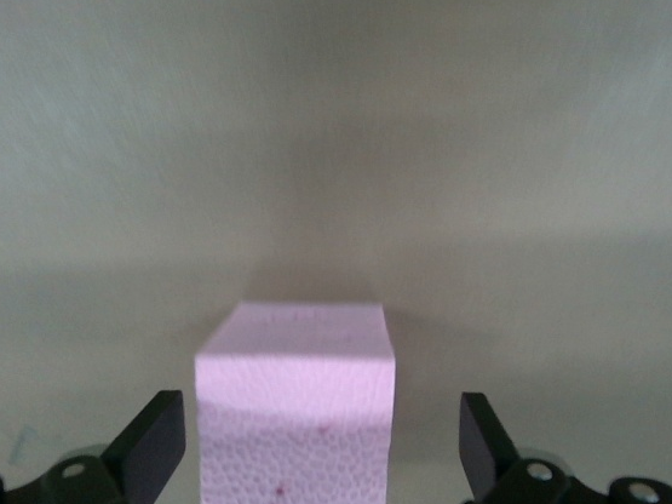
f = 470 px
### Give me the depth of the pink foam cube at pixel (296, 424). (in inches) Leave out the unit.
5.3

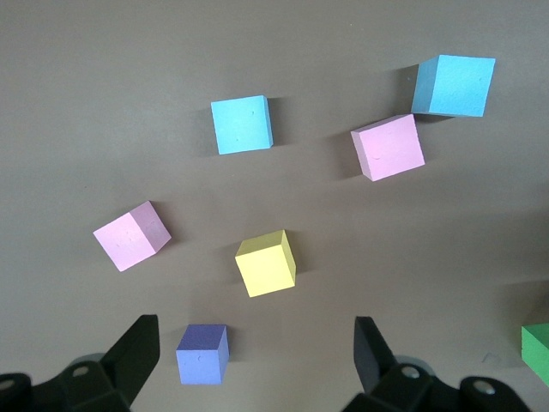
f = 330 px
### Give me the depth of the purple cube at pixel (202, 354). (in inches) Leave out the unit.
18.4

